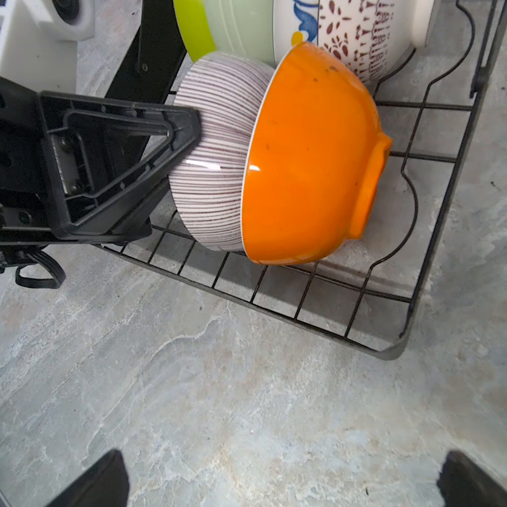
The white ribbed bowl at (x=215, y=153) lies roughly 14 centimeters from the fingertips.
Given the pale green bowl at (x=240, y=20) and the orange bowl at (x=312, y=153), the closer one to the gripper is the orange bowl.
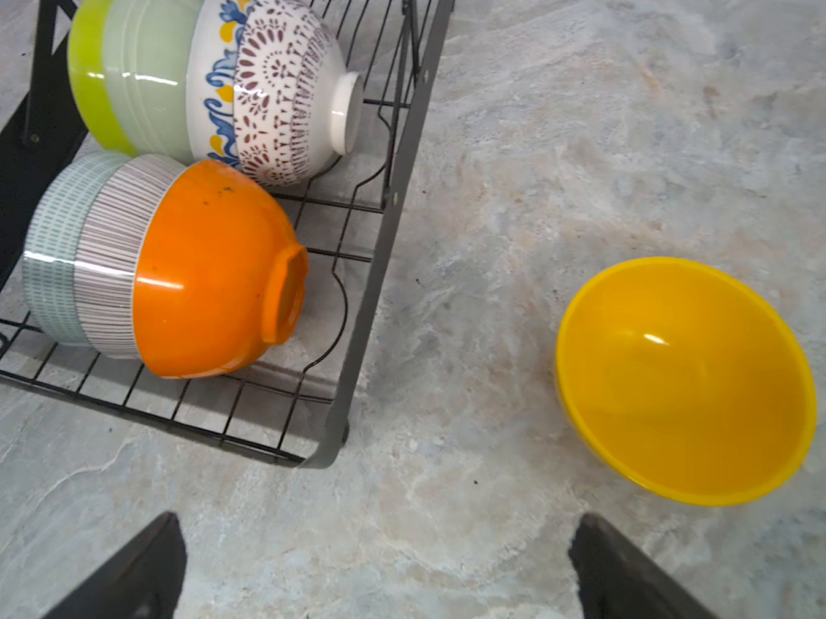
The yellow bowl at (x=687, y=380) lies roughly 23 centimeters from the fingertips.
